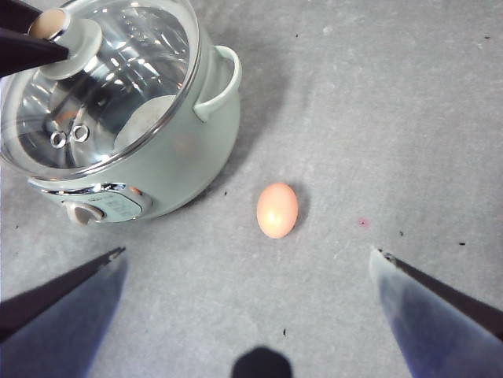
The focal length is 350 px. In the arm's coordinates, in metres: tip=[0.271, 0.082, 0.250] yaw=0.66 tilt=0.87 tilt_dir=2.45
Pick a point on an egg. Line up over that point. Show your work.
Egg: at (277, 209)
Where the gripper would land: (318, 324)
Gap right in the picture ~ -0.029 m
Gap up in the picture ~ 0.103 m
Picture right, in the arm's axes = (cos(yaw), sin(yaw)) = (cos(0.66), sin(0.66)) = (0.790, 0.613)
Picture up, in the arm's axes = (-sin(yaw), cos(yaw)) = (-0.613, 0.790)
Move = gap right * picture right + gap up * picture up = -0.029 * (0.790, 0.613) + 0.103 * (-0.613, 0.790) = (-0.086, 0.064) m
New position = tip + move = (0.271, 0.082) + (-0.086, 0.064) = (0.185, 0.146) m
Distance to move = sqrt((-0.086)**2 + 0.064**2) = 0.107 m
Lined up to begin with (within 0.02 m)? 0.107 >= 0.02, so no
